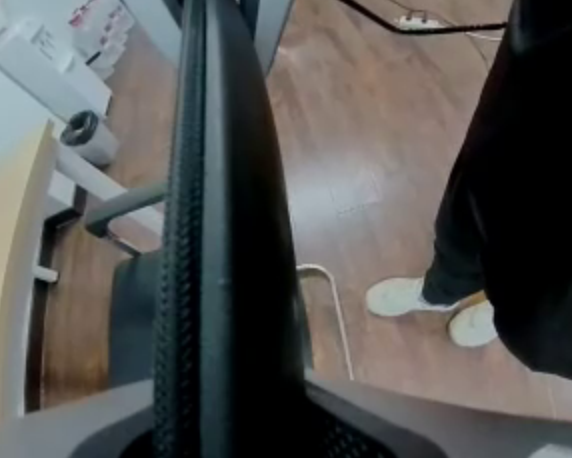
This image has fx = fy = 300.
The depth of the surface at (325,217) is 3.7 feet.
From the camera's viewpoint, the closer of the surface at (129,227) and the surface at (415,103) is the surface at (415,103).
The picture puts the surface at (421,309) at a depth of 3.0 feet.
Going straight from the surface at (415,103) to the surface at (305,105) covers 1.6 feet.
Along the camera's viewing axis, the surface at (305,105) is 4.4 feet out.
